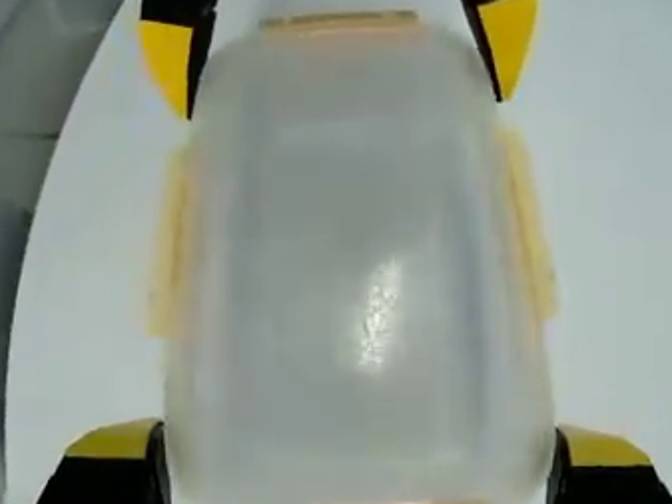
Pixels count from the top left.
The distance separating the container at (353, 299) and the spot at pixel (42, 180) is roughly 10.2in.
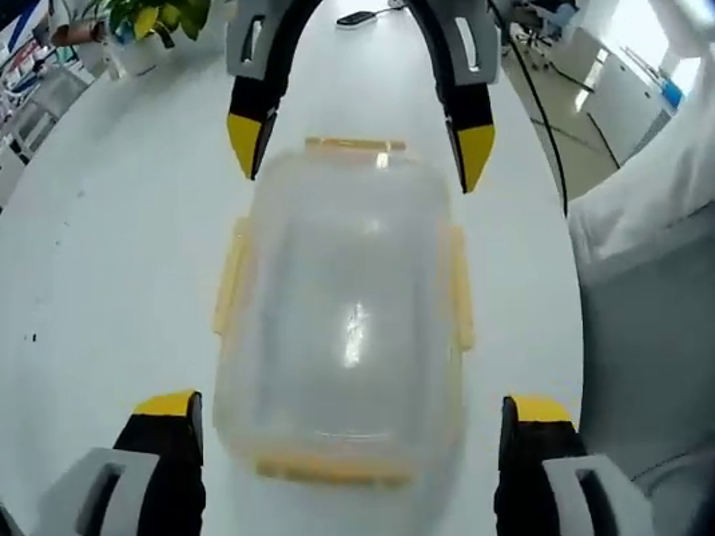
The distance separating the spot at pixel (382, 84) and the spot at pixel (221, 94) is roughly 9.0in.
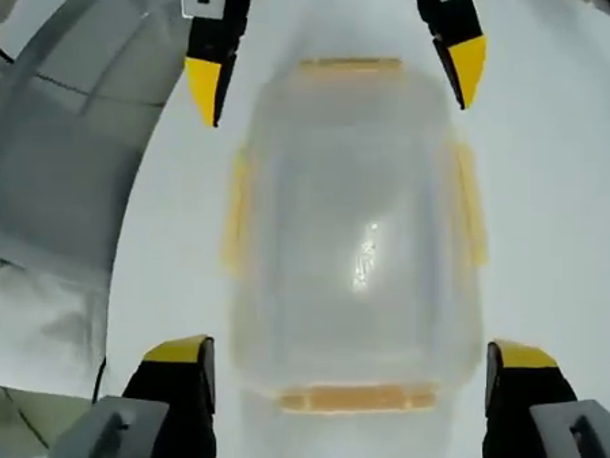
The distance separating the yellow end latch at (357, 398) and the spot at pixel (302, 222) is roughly 5.0in.
